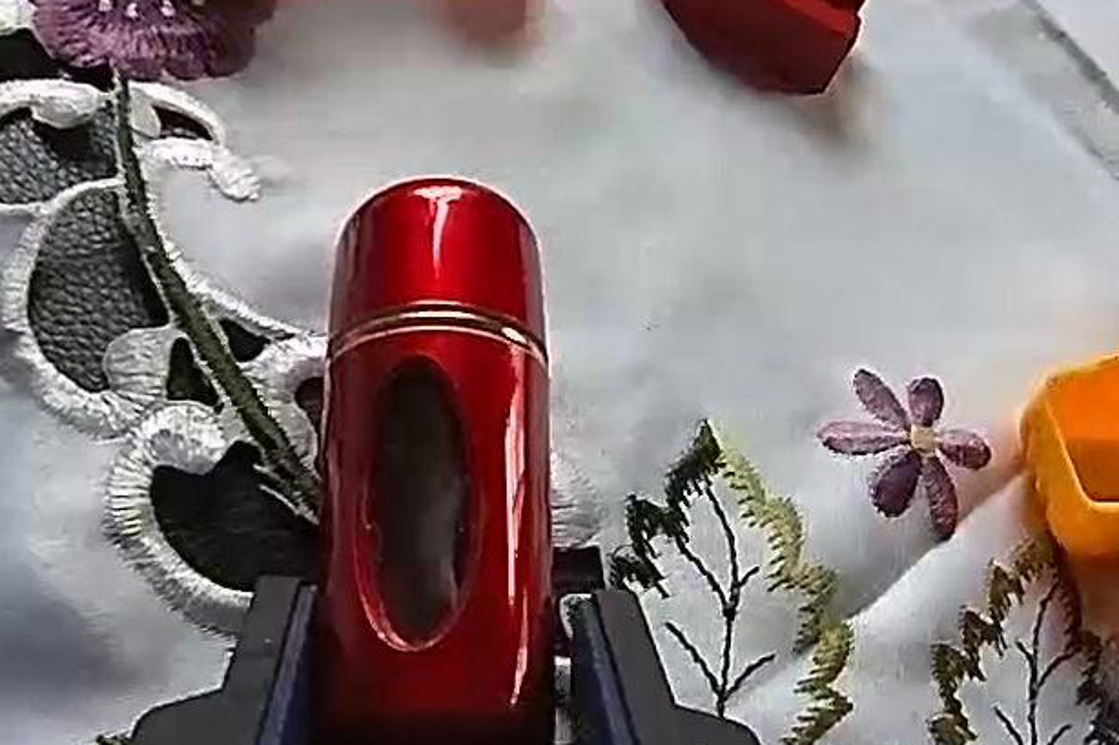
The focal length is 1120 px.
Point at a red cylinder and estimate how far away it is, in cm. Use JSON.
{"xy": [432, 673], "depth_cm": 10.7}
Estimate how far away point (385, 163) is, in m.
0.171
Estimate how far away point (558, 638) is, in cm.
11.5
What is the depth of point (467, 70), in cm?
18.8
